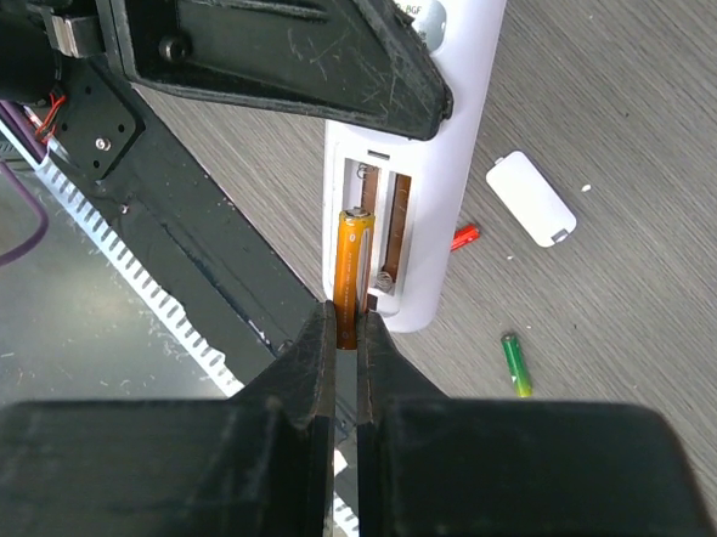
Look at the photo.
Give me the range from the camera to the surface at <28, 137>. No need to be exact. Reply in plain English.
Relative to the camera, the surface at <28, 137> sits at a depth of 40 cm.
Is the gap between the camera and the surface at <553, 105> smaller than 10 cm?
no
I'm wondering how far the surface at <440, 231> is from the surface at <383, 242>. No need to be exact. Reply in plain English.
A straight line from the surface at <383, 242> to the surface at <440, 231> would be 2 cm long.
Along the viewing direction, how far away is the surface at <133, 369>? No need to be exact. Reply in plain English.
In this image, the depth of the surface at <133, 369> is roughly 43 cm.
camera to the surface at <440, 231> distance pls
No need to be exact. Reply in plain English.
In this image, the depth of the surface at <440, 231> is roughly 14 cm.
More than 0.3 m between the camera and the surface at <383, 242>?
no
